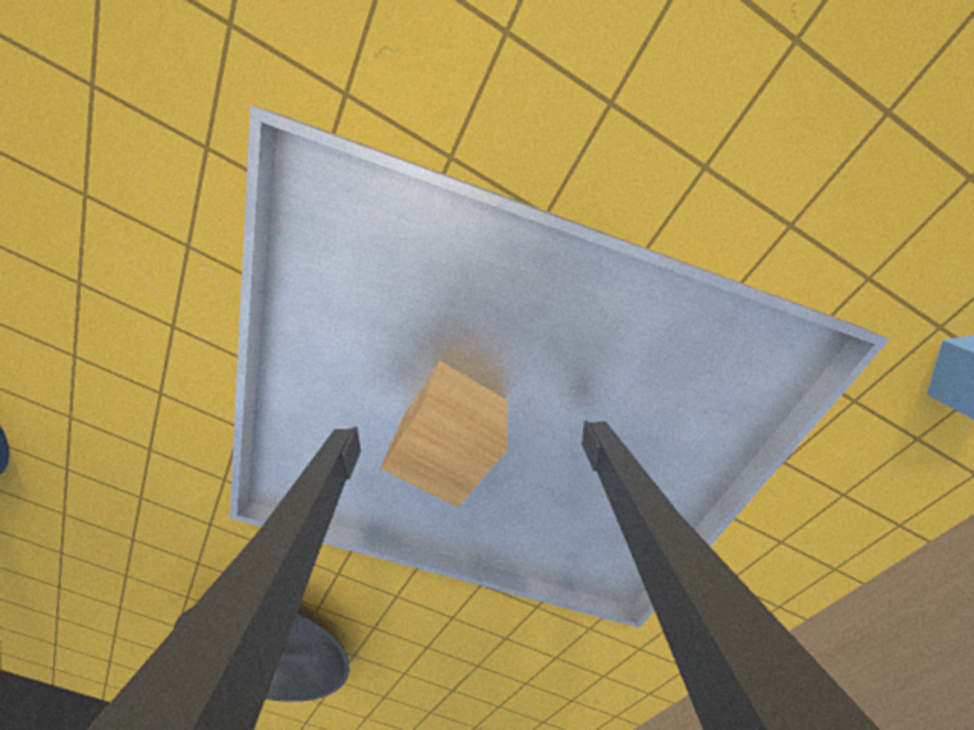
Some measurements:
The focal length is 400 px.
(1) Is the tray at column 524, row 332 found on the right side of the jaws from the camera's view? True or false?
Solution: true
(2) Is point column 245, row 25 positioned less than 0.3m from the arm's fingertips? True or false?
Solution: true
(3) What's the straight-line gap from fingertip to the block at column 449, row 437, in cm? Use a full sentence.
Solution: The separation between the fingertips and the block at column 449, row 437 measures 2cm.
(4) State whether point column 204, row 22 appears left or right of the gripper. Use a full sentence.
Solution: To reach point column 204, row 22, the hand has to go left.
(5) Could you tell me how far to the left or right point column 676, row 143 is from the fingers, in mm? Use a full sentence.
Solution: The sideways correction needed to align the end effector with point column 676, row 143 is 69mm right.
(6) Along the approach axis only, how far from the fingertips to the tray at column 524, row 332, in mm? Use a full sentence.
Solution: Along the gripper's pointing direction, the tray at column 524, row 332 lies ahead of the fingertips by 17mm.
